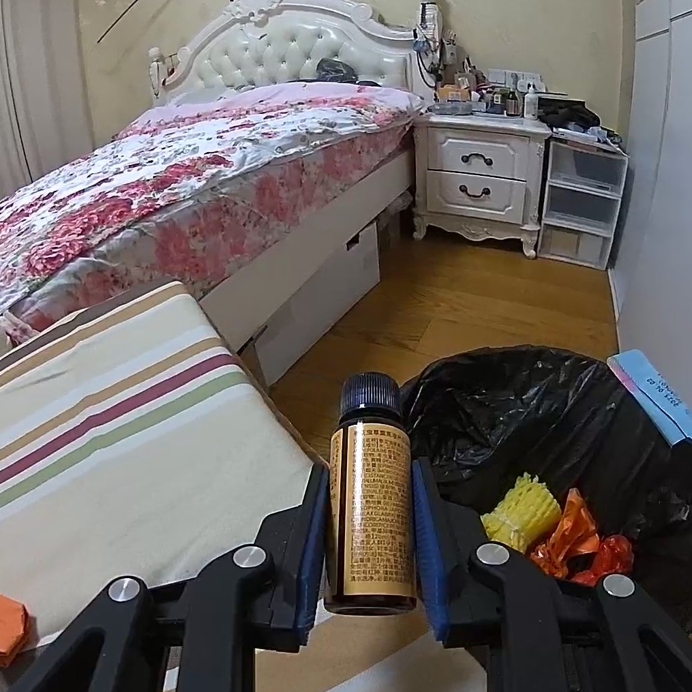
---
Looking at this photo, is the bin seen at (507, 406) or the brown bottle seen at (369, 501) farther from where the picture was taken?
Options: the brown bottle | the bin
the bin
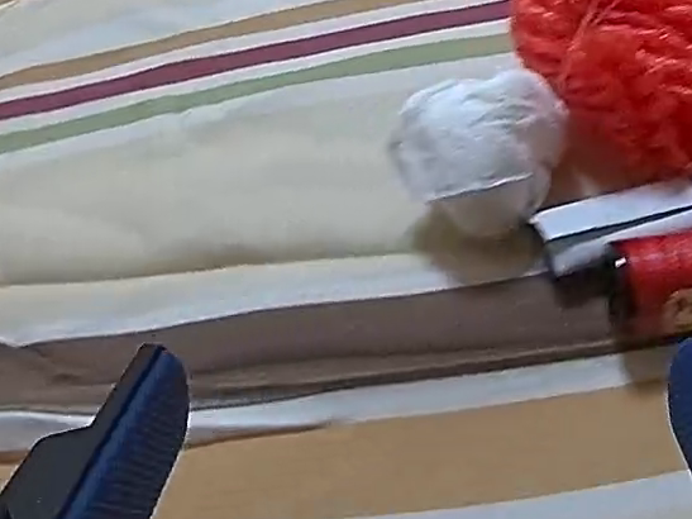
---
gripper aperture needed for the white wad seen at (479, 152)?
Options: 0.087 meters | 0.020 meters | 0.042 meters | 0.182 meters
0.042 meters
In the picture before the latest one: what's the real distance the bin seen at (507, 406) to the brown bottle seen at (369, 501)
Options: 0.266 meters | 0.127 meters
0.266 meters
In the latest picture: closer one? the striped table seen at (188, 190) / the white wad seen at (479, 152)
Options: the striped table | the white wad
the white wad
